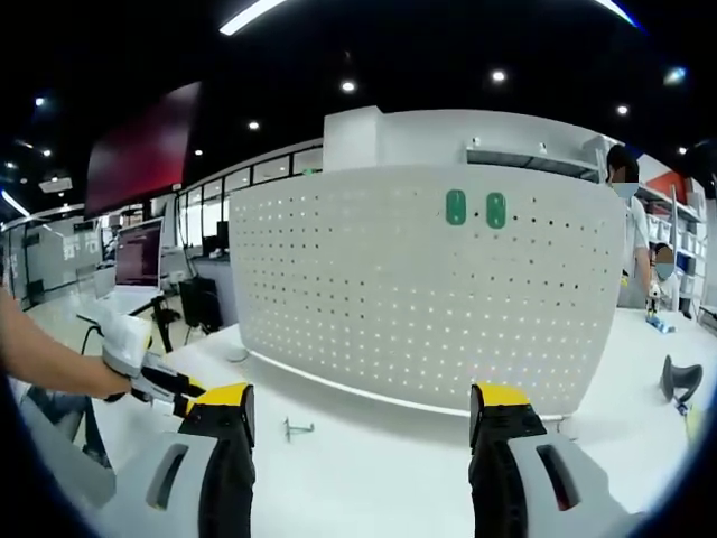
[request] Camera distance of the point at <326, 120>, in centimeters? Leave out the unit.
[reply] 255.8
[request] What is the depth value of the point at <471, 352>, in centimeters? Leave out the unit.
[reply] 29.6
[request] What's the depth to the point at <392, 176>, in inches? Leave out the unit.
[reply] 11.6
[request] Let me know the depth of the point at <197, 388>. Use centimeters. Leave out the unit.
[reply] 26.5
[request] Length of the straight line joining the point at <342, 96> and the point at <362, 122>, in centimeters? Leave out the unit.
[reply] 70.8
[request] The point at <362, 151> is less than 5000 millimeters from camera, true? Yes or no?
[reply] Yes.
